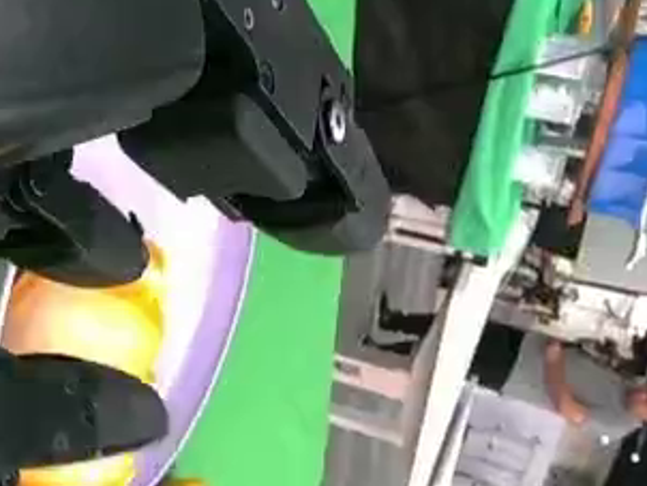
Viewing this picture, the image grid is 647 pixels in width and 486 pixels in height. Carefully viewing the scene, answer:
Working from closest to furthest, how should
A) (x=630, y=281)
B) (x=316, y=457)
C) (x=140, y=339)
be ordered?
(x=140, y=339) → (x=316, y=457) → (x=630, y=281)

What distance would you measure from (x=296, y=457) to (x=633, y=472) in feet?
17.850

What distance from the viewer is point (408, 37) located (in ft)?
3.433

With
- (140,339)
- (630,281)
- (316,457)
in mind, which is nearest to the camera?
(140,339)

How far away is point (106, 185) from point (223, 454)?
0.891ft

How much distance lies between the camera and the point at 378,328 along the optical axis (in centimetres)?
458.2

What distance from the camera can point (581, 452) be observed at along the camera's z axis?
5726 millimetres

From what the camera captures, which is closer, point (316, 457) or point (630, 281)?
point (316, 457)

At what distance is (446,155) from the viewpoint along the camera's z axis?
3.669 ft

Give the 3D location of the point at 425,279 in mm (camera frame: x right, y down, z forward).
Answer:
(600, 229, 5214)

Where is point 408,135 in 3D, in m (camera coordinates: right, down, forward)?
(0.105, -0.136, 1.120)

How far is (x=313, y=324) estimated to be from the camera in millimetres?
673

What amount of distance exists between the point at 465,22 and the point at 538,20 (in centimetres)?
7.9

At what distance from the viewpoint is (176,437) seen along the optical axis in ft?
1.254

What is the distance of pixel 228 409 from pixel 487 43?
655mm

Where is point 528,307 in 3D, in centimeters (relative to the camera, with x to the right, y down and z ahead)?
(133.7, 43.8, 577.3)

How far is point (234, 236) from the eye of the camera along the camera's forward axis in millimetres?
407

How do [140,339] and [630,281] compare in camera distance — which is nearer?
[140,339]

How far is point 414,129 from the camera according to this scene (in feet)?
3.649

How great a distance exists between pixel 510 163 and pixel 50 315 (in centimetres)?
92.1

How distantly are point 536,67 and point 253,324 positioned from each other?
0.628 meters

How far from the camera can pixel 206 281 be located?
0.406 m
